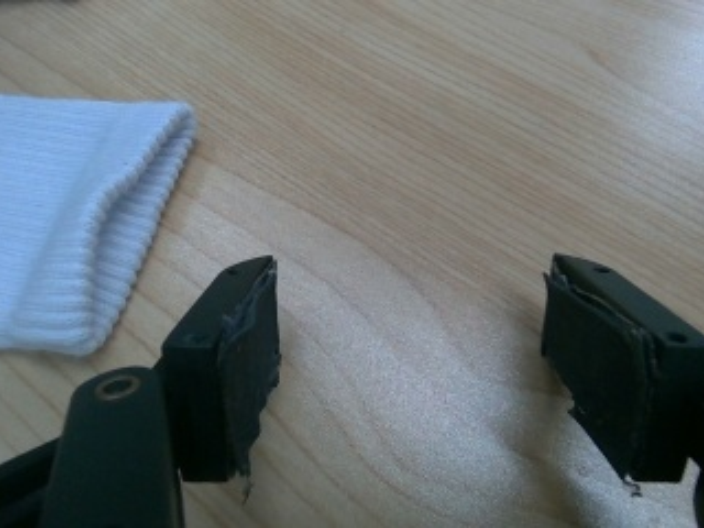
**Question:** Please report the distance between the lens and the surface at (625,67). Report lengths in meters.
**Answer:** 0.144 m

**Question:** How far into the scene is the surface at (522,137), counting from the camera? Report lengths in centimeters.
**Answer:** 13.3 cm

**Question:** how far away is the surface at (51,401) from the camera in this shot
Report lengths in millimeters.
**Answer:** 107 mm

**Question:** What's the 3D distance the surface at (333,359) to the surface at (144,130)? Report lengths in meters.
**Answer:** 0.077 m

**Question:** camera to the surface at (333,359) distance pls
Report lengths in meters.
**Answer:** 0.108 m

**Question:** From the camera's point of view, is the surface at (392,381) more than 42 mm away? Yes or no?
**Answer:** yes

